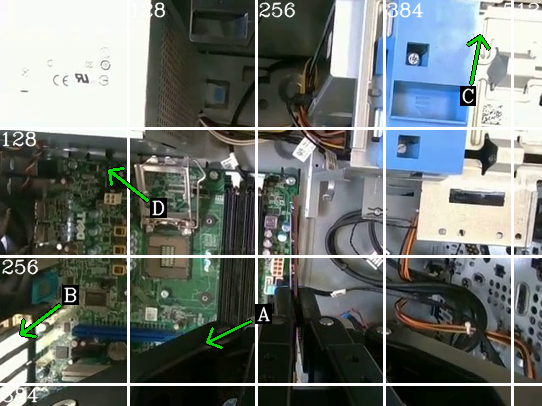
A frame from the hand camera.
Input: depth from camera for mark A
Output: The depth of mark A is 4.0 inches.
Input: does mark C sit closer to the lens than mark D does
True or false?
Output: true
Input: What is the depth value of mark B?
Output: Measured from the camera, mark B is 12.2 inches away.
